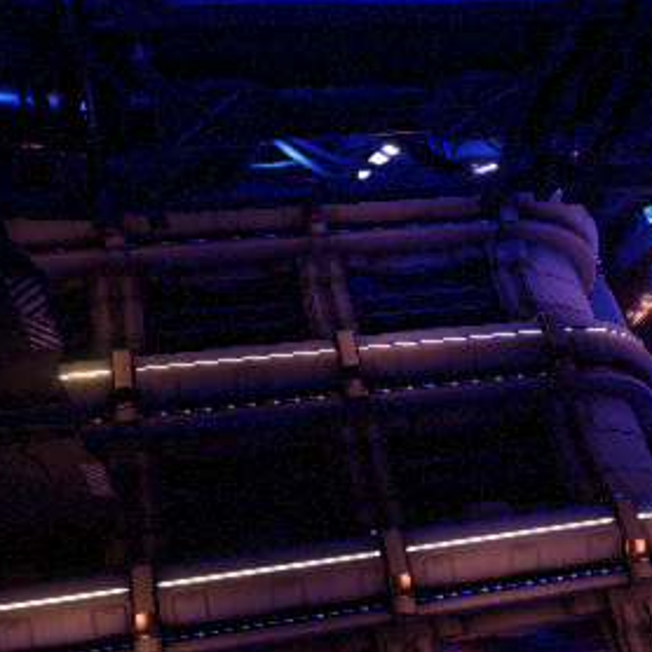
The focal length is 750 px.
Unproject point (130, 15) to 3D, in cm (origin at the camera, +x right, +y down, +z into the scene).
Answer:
(-158, -243, 638)

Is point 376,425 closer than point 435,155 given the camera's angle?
No

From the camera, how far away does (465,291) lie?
1970cm

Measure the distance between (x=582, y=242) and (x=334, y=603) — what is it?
41.2 feet

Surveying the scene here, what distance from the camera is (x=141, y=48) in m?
6.67

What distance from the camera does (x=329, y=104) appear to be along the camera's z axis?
770 cm

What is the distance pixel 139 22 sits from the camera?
6.44 meters

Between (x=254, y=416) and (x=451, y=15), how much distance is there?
10492 millimetres

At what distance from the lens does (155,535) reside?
14504 mm

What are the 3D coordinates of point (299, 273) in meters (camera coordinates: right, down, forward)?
(-0.68, -1.18, 18.82)

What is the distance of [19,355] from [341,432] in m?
8.82

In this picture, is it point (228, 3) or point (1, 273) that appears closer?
point (228, 3)

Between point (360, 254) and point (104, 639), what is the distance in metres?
11.2

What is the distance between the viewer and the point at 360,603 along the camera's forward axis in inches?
550

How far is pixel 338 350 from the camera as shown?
16644 millimetres

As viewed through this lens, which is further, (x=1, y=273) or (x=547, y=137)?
(x=547, y=137)

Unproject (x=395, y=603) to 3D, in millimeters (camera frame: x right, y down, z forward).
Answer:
(1312, 5322, 13703)

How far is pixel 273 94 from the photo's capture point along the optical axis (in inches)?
293

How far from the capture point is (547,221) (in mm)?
20732

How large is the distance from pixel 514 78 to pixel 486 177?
136cm

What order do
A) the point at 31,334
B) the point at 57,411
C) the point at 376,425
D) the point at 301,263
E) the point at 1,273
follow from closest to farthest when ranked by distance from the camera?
the point at 1,273, the point at 31,334, the point at 57,411, the point at 376,425, the point at 301,263

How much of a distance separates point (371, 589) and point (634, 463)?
7.58 m

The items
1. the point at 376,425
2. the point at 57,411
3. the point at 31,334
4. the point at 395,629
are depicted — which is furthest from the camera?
the point at 376,425
